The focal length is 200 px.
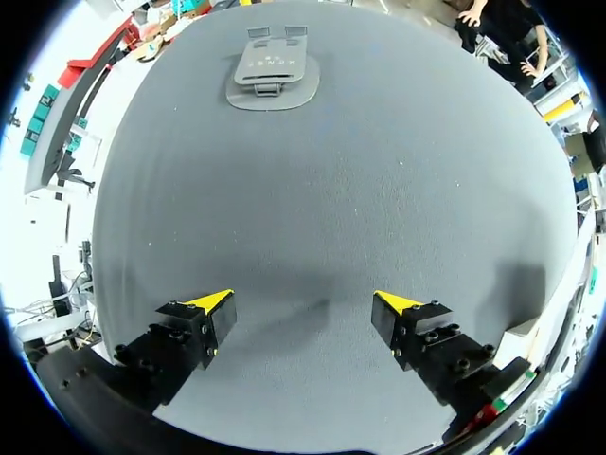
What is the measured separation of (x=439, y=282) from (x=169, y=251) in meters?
0.22

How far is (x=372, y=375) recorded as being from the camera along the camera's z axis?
125mm

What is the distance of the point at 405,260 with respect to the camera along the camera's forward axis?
133mm

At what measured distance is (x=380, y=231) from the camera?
0.441ft

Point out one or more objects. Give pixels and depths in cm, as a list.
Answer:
- phone stand (272, 75): 12.6 cm

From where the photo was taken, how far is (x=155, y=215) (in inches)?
5.28

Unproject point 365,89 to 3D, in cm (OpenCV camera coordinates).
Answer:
(5.4, -11.9, 14.5)

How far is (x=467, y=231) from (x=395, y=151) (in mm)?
97

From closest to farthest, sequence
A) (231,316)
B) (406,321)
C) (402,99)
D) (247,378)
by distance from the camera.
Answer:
(406,321), (231,316), (247,378), (402,99)

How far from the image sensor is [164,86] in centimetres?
14.6

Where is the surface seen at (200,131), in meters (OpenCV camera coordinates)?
(-0.088, -0.077, 0.140)

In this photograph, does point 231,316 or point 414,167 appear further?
point 414,167

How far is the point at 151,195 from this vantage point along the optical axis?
0.14m

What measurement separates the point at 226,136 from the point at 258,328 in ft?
0.48

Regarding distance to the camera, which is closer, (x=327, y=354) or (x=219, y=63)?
(x=327, y=354)

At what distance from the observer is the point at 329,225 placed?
135mm

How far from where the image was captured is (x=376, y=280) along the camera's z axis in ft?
0.43

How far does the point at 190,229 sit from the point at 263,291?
7.1 cm
